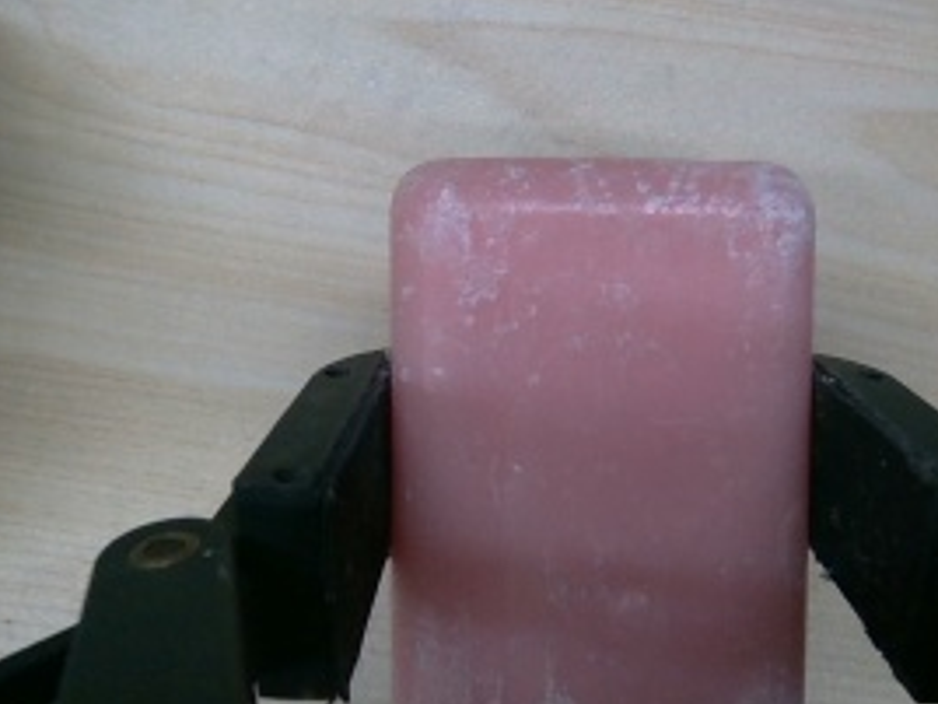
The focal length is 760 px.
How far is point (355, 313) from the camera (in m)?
0.14
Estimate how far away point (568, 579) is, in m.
0.08
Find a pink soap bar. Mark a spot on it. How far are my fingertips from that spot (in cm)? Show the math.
Where the fingertips would meet: at (587, 404), depth ~ 11.2 cm
Pink soap bar: at (603, 278), depth ~ 7.9 cm
Forward = object depth - fingertip depth = 7.9 - 11.2 = -3.3 cm
Right of the fingertips ~ -0.1 cm
Down from the fingertips ~ -1.5 cm
Total distance = sqrt(forward**2 + right**2 + down**2) = sqrt((-3.3)**2 + (-0.1)**2 + (-1.5)**2) = 3.6 cm
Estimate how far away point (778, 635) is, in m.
0.08
